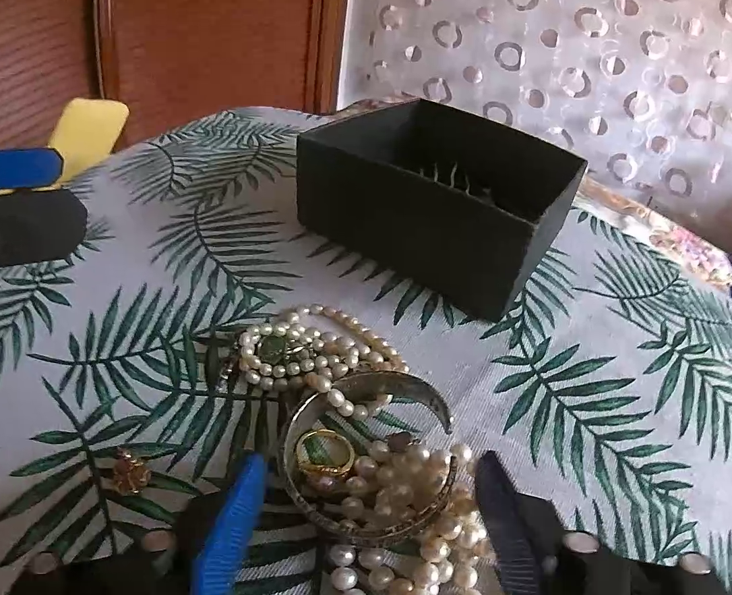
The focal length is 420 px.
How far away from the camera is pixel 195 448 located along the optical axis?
0.430 feet

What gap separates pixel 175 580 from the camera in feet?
0.200

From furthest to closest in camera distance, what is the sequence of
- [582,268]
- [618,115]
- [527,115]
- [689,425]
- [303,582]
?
[527,115]
[618,115]
[582,268]
[689,425]
[303,582]

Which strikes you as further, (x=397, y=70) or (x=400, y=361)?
(x=397, y=70)

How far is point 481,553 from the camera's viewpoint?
0.339 feet

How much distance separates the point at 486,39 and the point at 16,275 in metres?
2.072

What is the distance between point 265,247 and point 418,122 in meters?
0.146

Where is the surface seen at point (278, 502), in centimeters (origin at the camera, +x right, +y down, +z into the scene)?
(-2.9, 6.5, 12.0)

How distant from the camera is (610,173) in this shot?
1689 mm

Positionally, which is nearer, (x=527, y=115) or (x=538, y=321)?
(x=538, y=321)

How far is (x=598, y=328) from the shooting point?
19.6 centimetres

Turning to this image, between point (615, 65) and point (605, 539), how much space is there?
2.006 metres

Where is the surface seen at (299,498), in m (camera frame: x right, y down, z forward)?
(-0.020, 0.058, 0.111)

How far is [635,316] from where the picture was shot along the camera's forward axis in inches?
8.19

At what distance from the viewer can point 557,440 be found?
0.471 ft

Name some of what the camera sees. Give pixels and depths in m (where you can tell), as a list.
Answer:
- bangle (364, 501)
- box (439, 205): 0.173 m
- gold ring (325, 451)

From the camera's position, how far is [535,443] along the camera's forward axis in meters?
0.143

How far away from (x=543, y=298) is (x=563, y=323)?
0.019 meters
